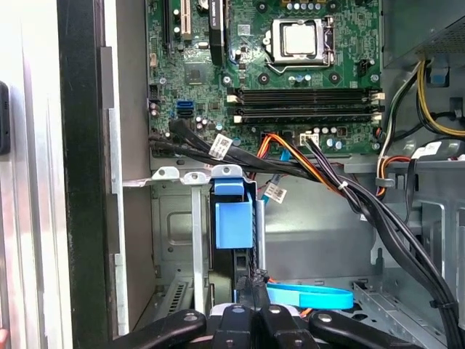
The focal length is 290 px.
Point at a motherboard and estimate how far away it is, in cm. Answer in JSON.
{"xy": [248, 69], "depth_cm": 30.2}
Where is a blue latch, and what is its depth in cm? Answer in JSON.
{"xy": [304, 296], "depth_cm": 16.3}
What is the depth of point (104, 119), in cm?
14.7
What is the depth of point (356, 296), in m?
0.298
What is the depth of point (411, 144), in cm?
31.8
